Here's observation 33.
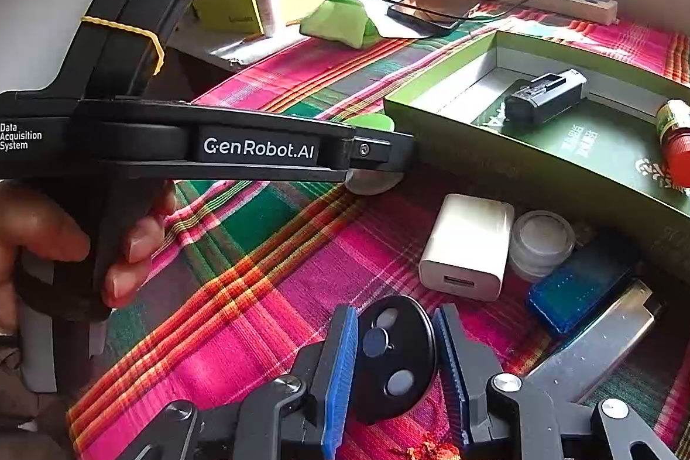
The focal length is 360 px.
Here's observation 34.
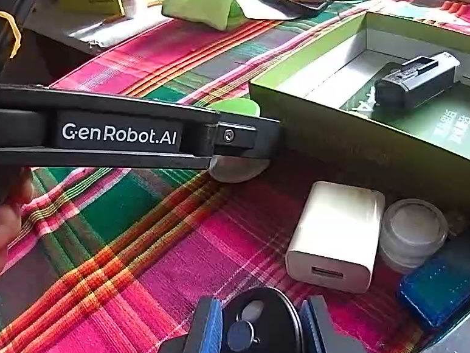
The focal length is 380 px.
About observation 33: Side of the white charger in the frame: right.
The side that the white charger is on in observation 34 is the right.
